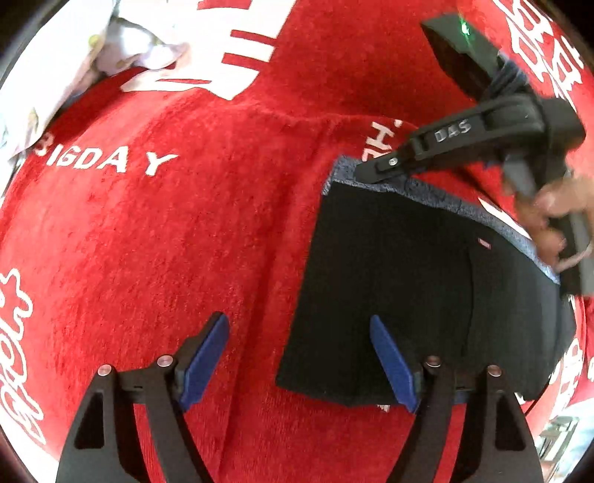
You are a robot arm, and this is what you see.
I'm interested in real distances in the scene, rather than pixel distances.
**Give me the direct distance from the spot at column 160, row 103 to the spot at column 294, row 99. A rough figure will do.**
0.14 m.

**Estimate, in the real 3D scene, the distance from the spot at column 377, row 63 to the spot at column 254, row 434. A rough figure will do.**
0.35 m.

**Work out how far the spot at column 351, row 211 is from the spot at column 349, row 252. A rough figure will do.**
0.03 m.

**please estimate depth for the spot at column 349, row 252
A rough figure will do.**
0.14 m.

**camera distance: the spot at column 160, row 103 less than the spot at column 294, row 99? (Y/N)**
Y.

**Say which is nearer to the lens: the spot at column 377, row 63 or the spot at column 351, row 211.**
The spot at column 351, row 211.

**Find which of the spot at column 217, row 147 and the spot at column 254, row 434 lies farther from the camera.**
The spot at column 217, row 147.

